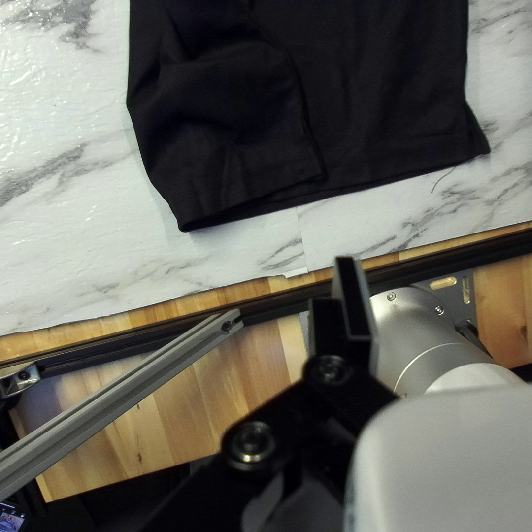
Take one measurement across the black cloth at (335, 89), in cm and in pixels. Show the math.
Physical size ≈ 29.9 cm
Edges: (132, 119), (465, 70)
Size in the image = √((465 - 132)² + (119 - 70)²) = 337 px
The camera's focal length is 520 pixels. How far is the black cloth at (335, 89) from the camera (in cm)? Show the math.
Depth = focal length × physical size / size in the image = 520 × 29.9 / 337 = 46.1 cm
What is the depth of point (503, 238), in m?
0.531
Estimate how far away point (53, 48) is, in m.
0.412
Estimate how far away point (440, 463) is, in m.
0.070
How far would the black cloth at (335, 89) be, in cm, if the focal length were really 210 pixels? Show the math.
Depth = focal length × physical size / size in the image = 210 × 29.9 / 337 = 18.6 cm
